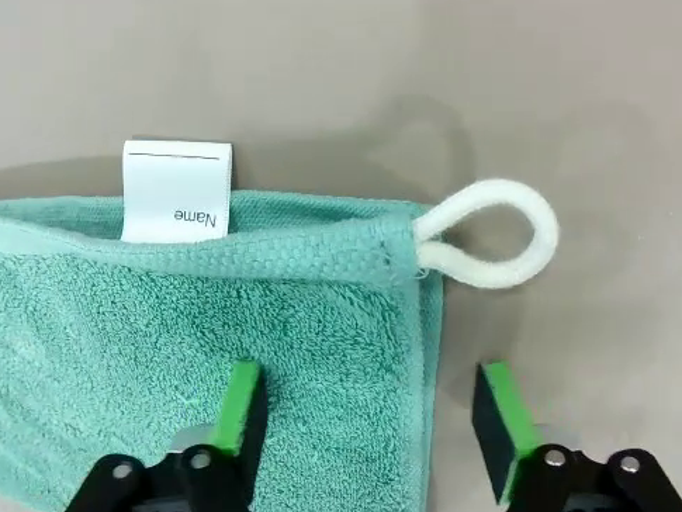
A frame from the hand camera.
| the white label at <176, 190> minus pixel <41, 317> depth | -0.025m. |
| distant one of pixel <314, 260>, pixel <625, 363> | Pixel <625, 363>. |
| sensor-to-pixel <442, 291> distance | 0.133m. |
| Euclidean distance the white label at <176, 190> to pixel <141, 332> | 0.048m. |
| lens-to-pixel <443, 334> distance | 0.144m. |
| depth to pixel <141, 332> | 0.149m. |
